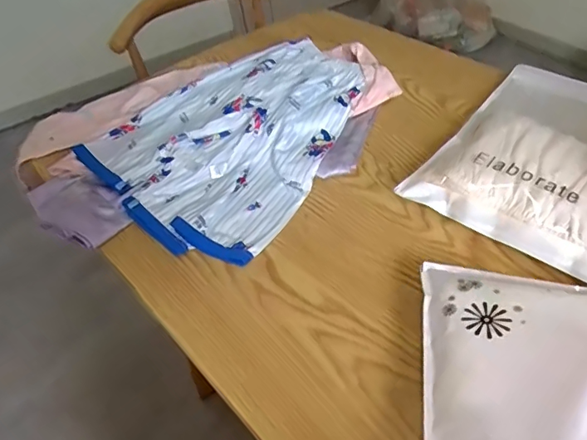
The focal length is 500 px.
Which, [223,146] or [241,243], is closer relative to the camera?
[241,243]

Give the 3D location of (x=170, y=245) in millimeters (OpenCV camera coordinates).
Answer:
(-135, 28, 556)

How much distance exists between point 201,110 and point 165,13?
2.300ft

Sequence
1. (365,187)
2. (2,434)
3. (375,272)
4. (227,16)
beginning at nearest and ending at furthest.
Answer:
(375,272) → (365,187) → (2,434) → (227,16)

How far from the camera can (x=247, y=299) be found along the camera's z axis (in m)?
0.490

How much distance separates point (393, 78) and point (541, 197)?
12.82 inches

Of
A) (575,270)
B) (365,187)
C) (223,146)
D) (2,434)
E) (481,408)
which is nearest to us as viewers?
(481,408)

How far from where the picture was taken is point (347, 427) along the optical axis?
38.8 centimetres

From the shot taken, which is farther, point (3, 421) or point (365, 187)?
point (3, 421)

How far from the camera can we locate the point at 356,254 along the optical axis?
509 mm

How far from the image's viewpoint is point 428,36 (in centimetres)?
231.3

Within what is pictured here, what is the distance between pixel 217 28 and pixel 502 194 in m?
1.186

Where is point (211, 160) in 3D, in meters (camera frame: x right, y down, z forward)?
(-0.103, -0.075, 0.631)

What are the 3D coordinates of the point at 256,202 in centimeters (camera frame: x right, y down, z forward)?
(-4.2, -2.0, 58.1)

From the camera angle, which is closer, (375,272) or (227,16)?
(375,272)

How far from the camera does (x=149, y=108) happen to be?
725mm

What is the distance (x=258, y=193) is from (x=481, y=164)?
0.832 ft

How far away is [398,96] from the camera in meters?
0.707

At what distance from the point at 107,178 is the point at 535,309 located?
1.665 ft

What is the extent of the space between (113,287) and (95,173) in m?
0.972

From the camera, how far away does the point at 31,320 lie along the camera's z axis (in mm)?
1514

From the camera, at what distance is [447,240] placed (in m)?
0.506

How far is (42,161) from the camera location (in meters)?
0.712
